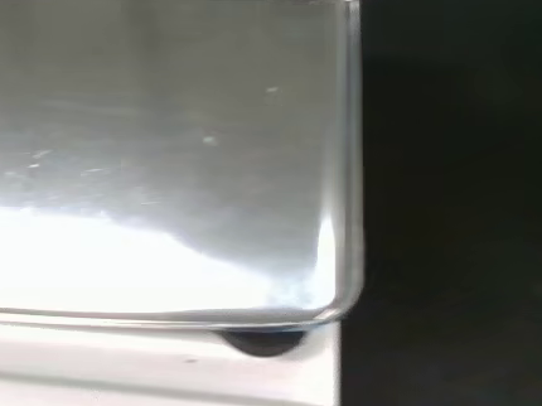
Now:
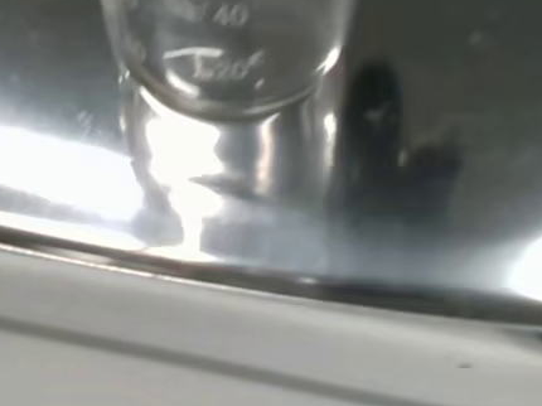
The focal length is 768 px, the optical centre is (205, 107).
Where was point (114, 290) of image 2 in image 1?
out of view
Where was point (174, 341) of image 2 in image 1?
out of view
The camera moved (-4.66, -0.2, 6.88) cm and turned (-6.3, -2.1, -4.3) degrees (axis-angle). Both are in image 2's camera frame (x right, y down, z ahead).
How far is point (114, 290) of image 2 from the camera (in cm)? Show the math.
Same point in image 1: out of view, so can't triangulate
Depth: about 14.2 cm
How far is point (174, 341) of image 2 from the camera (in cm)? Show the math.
Same point in image 1: out of view, so can't triangulate
Depth: about 13.5 cm
